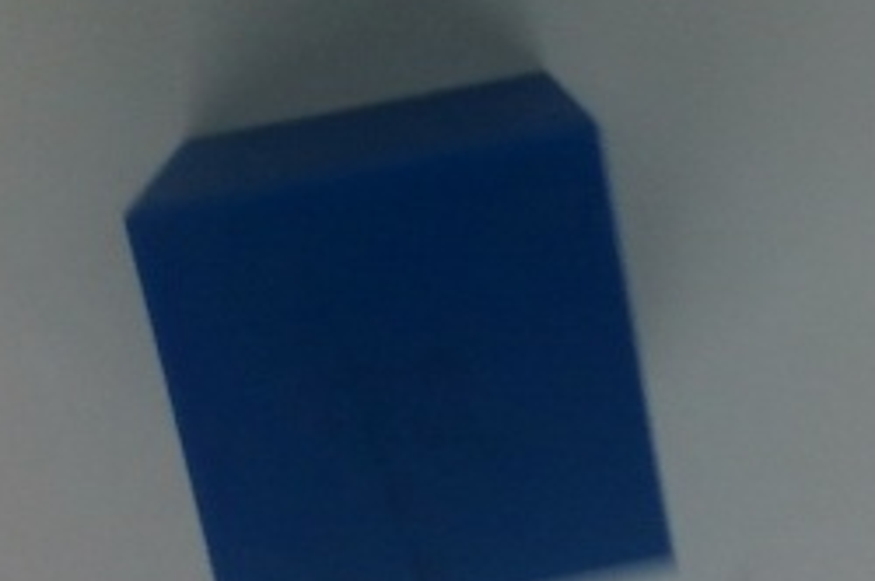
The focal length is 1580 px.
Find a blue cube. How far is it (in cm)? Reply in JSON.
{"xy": [372, 246], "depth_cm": 16.5}
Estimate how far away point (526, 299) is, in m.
0.17
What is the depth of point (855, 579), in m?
0.24
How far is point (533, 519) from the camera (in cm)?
17.2
